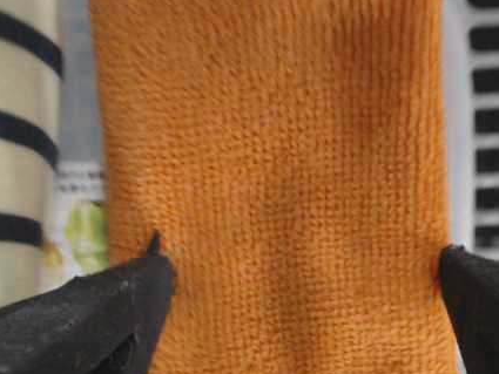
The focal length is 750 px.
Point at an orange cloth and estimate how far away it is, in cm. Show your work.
Location: (277, 217)
Edges: (109, 229), (446, 218)
Apparent size = √((446 − 109)² + (229 − 218)²) = 337 px
Real size ≈ 7.4 cm
Distance = focal length × real size ÷ apparent size = 750 × 7.4 ÷ 337 = 16.5 cm
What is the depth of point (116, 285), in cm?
13.1
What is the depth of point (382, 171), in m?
0.16
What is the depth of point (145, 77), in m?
0.16
